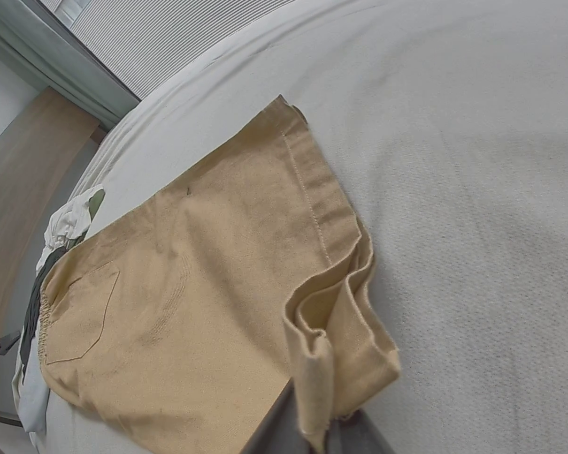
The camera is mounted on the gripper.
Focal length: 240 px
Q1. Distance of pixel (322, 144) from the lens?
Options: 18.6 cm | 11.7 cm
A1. 18.6 cm

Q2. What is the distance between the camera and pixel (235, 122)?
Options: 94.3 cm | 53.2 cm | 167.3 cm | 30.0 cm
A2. 30.0 cm

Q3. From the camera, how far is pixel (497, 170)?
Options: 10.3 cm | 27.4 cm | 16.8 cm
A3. 10.3 cm

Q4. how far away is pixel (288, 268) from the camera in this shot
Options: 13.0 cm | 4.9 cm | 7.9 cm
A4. 13.0 cm

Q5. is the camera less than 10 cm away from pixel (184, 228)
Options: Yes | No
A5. No

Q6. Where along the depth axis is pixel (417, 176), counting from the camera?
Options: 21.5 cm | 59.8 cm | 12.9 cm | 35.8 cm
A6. 12.9 cm

